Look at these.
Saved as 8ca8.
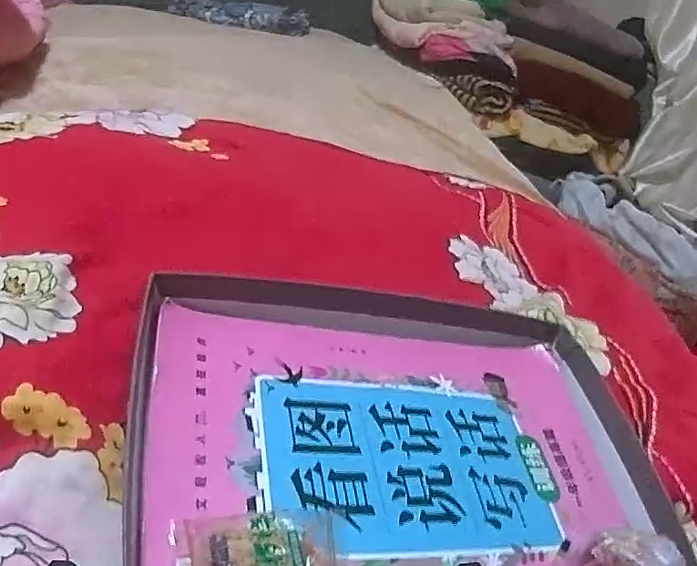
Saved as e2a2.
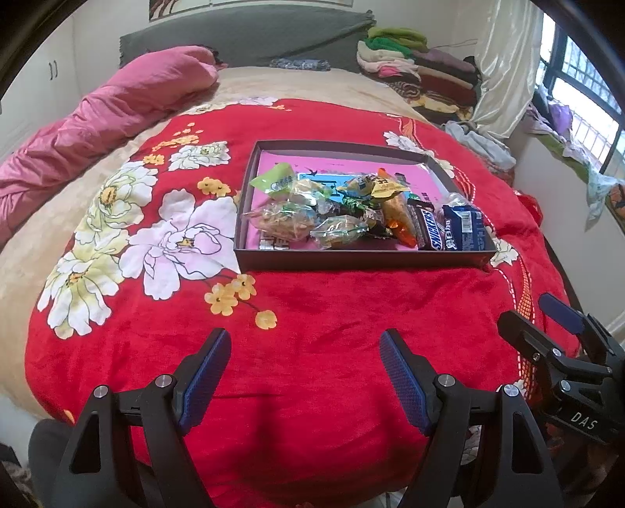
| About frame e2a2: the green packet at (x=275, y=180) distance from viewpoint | 270 millimetres |
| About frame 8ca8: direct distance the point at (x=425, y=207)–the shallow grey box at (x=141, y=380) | 410 millimetres |
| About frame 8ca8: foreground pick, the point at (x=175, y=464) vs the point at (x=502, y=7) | The point at (x=175, y=464) |
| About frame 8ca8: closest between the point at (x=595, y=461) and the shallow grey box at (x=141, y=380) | The shallow grey box at (x=141, y=380) |
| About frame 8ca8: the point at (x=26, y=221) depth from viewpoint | 376 millimetres |
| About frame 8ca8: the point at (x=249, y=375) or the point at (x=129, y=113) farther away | The point at (x=129, y=113) |
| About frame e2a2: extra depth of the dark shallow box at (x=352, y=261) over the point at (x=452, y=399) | 157 millimetres |
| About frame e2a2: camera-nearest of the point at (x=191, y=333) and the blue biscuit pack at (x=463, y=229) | The point at (x=191, y=333) |
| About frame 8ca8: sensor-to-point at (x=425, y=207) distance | 606 millimetres |
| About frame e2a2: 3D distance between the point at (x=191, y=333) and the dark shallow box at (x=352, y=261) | 153 millimetres |
